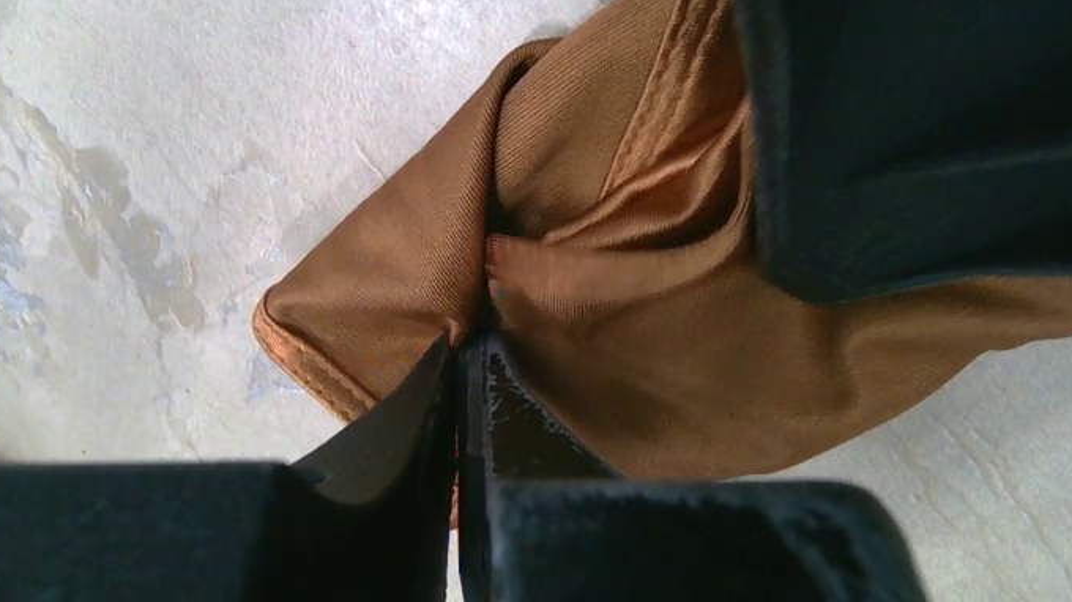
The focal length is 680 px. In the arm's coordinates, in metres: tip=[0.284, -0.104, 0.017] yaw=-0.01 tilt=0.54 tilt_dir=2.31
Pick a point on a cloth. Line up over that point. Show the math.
Cloth: pixel (554, 227)
Going straight down, the gripper lands at: (486, 324)
Error right in the picture ~ 0.018 m
Error up in the picture ~ 0.031 m
Picture right, in the arm's axes = (cos(yaw), sin(yaw)) = (cos(-0.01), sin(-0.01)) = (1.000, -0.010)
Picture up, in the arm's axes = (-sin(yaw), cos(yaw)) = (0.010, 1.000)
Move = error right * picture right + error up * picture up = 0.018 * (1.000, -0.010) + 0.031 * (0.010, 1.000) = (0.018, 0.031) m
New position = tip + move = (0.284, -0.104) + (0.018, 0.031) = (0.302, -0.073) m
Length of the move = sqrt(0.018**2 + 0.031**2) = 0.036 m
Lined up before moving (within 0.02 m)? 0.036 >= 0.02, so no
